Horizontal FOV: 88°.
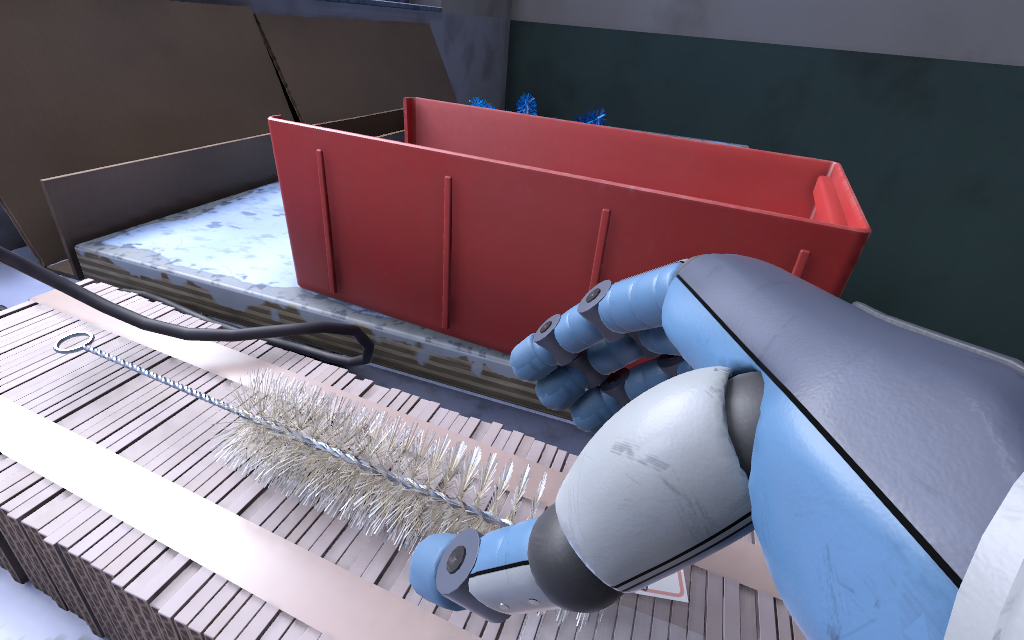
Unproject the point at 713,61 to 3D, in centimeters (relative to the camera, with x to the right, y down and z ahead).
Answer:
(47.7, -61.2, 125.2)

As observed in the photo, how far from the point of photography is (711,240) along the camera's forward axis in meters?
0.228

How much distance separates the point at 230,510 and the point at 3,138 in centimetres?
41.4

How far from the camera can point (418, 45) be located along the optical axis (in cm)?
94.0

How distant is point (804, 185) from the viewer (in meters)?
0.332

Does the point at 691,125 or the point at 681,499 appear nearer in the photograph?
the point at 681,499

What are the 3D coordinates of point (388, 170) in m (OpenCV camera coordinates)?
(-0.066, -0.080, 0.282)

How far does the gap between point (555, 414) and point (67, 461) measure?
0.218 metres

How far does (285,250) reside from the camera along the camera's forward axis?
41.1cm

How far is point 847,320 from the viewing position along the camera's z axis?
0.075 m

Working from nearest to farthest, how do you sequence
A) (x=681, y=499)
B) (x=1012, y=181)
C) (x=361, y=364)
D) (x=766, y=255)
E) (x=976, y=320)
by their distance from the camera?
(x=681, y=499)
(x=766, y=255)
(x=361, y=364)
(x=1012, y=181)
(x=976, y=320)

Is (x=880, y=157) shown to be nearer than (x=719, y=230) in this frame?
No

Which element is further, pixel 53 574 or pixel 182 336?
pixel 182 336

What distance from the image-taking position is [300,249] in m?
0.339

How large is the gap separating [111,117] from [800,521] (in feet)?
1.956

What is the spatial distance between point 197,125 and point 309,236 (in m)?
0.324

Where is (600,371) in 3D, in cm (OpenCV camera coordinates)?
(2.9, 1.7, 17.2)

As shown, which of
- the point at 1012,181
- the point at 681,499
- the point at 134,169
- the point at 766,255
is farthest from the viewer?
the point at 1012,181

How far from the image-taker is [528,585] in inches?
3.68

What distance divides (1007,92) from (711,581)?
1456 mm

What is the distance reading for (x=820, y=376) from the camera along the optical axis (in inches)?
2.63

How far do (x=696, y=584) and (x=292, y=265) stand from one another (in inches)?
13.22

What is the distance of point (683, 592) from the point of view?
0.533 feet
